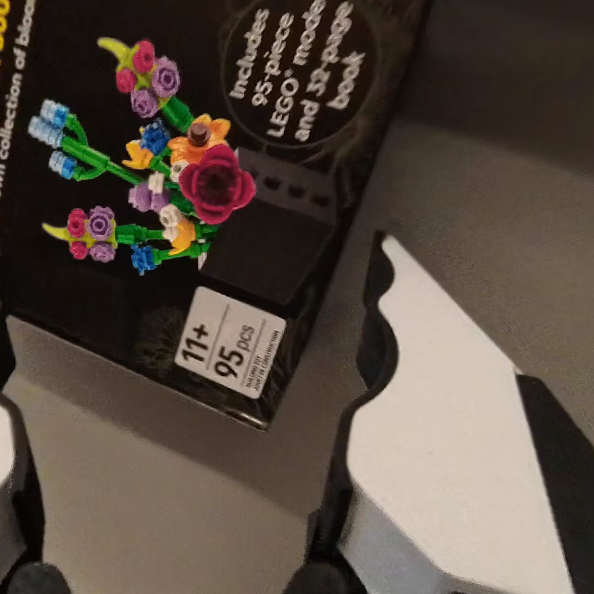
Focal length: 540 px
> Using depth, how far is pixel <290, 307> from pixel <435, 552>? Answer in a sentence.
The real-world distance between pixel <290, 307> and pixel <435, 552> is approximately 7.2 centimetres.
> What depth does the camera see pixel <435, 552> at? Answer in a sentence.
The estimated depth of pixel <435, 552> from the camera is 6.8 centimetres.
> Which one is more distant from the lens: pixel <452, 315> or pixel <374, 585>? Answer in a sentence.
Ranking pixel <452, 315> and pixel <374, 585> by depth, the farther comes out as pixel <452, 315>.
